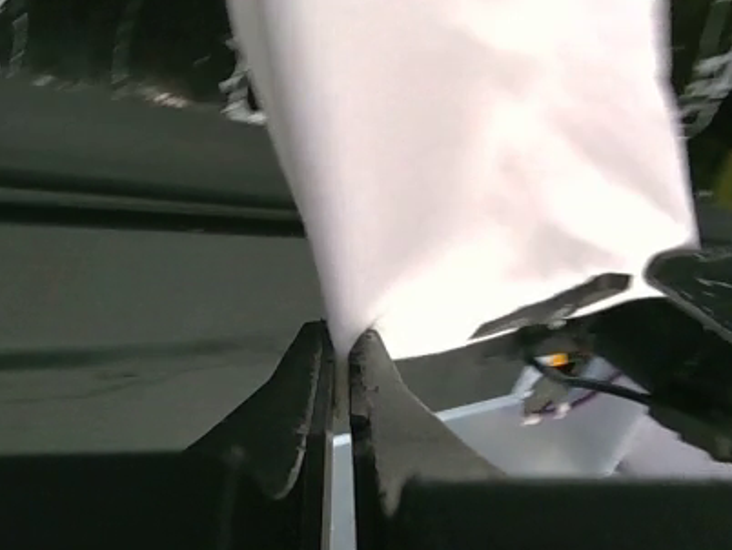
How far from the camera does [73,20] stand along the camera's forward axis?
191 mm

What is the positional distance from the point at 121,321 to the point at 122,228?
0.037m

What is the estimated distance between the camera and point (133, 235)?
240mm

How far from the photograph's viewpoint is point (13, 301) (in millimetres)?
222

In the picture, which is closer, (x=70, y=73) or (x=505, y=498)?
(x=505, y=498)

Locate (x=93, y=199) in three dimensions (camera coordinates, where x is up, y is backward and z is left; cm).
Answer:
(2.4, -22.4, 8.7)

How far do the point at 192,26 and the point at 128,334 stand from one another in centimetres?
11.3

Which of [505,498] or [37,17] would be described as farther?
[37,17]

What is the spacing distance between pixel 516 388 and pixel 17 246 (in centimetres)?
38.0

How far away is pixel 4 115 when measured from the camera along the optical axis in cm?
19.3

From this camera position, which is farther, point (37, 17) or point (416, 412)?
point (37, 17)

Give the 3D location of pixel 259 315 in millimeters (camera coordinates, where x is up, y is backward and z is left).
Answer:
(-17, -301, 45)

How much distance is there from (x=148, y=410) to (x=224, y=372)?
0.036 metres

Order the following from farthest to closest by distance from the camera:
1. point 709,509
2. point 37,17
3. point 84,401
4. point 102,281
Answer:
point 84,401 > point 102,281 > point 37,17 > point 709,509

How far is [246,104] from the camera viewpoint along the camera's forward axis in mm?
243

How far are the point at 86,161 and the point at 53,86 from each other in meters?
0.026

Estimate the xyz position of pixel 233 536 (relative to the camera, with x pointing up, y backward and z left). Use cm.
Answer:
(-1.7, -4.6, 0.8)

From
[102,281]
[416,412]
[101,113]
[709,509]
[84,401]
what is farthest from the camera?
[84,401]

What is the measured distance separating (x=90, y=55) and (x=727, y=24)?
39.7cm

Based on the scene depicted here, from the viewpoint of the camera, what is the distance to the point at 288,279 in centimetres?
30.1

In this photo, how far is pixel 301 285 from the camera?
30.8 cm

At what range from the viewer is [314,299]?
1.050 feet

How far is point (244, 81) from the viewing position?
23.8 cm
